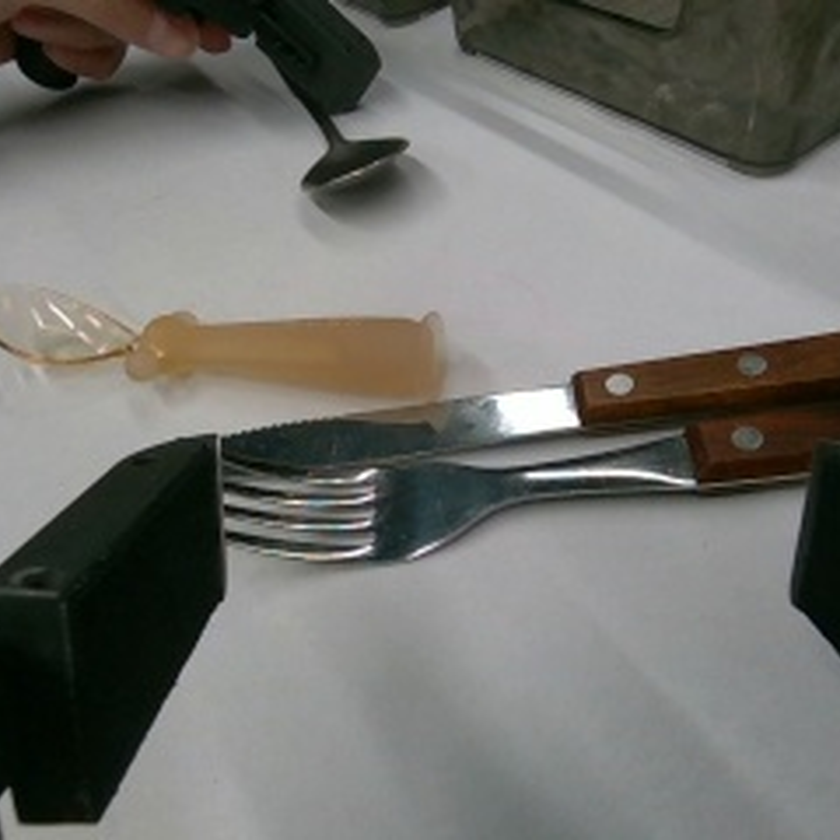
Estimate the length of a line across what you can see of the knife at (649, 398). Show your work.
True span ≈ 1.3 cm
Opposite edges: (645, 362), (653, 421)
Span in pixels = √((653 - 645)² + (421 - 362)²) = 60 px
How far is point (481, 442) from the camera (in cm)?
16.6
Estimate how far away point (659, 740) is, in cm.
12.3
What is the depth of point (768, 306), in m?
0.181
